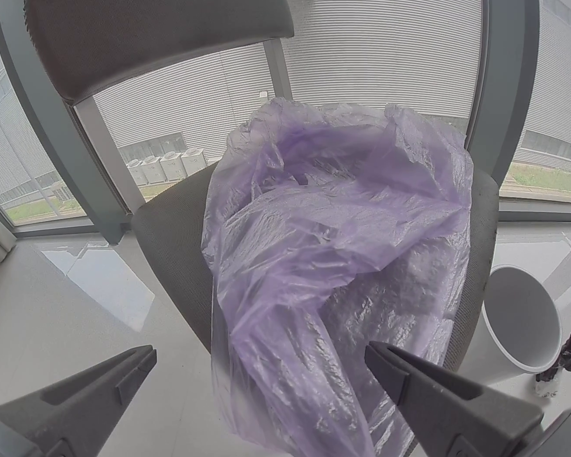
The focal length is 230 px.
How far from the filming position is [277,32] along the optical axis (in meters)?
0.32

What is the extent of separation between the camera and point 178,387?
1.485 ft

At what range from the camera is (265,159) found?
0.738 ft

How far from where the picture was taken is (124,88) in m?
0.57

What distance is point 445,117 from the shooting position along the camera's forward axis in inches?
24.65

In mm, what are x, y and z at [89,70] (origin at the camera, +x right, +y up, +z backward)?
(-207, 179, -160)

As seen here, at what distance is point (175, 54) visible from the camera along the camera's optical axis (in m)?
0.23

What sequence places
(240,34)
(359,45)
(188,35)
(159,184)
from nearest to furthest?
(188,35) → (240,34) → (359,45) → (159,184)

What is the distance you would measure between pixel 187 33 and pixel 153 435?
79.1 cm

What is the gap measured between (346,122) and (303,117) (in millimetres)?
49

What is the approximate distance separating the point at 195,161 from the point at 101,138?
58.3 cm

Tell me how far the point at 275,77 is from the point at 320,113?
23.0cm

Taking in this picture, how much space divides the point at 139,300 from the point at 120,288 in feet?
0.40

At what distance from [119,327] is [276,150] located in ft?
2.43

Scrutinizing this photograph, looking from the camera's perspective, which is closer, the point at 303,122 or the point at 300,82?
the point at 303,122

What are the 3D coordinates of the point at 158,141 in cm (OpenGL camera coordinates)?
(-45.5, 32.4, -71.9)

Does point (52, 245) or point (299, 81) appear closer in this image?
point (299, 81)

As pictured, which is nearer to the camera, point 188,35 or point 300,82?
point 188,35

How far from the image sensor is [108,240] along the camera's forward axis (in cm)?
84.9

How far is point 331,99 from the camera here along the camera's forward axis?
630mm

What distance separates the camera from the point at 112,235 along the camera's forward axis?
0.83 meters

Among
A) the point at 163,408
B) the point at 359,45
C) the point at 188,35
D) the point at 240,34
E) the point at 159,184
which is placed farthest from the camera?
the point at 159,184

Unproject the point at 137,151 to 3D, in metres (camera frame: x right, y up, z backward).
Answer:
(-0.564, 0.308, -0.741)
